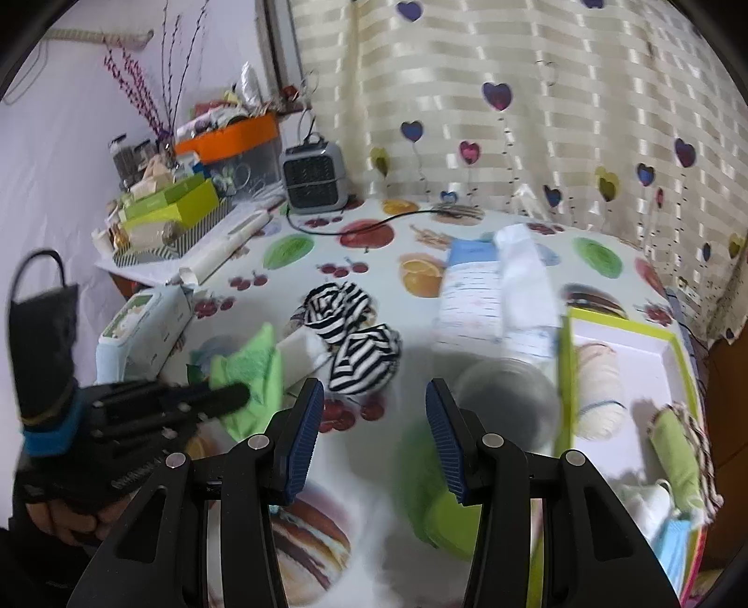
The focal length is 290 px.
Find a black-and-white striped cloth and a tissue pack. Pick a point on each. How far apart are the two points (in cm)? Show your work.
Black-and-white striped cloth: at (364, 364), depth: about 22.0 cm
Tissue pack: at (133, 347), depth: about 22.9 cm
Offset across the image: about 25.0 cm
Depth offset = 22.9 - 22.0 = 0.9 cm
Straight-line distance = sqrt(offset across the image^2 + depth offset^2) = sqrt(25.0^2 + 0.9^2) = 25.0 cm
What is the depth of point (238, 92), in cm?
54.9
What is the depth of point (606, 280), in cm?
29.1
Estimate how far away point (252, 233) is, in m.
0.480
